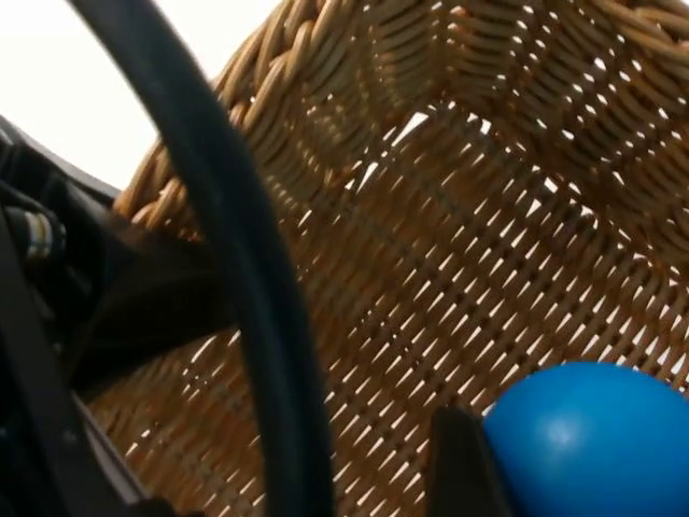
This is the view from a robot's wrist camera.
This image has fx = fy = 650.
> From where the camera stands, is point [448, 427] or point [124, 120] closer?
Point [448, 427]
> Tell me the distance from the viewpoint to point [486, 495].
Roughly 8.6 centimeters
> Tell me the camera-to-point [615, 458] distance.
Roughly 10.0 centimeters
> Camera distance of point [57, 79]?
Roughly 35.7 centimeters
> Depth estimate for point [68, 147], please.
Roughly 35.1 centimeters
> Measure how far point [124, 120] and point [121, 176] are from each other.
Roughly 3.2 centimeters
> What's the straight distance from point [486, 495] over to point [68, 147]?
Roughly 32.6 centimeters
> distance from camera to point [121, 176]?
Roughly 34.4 centimeters
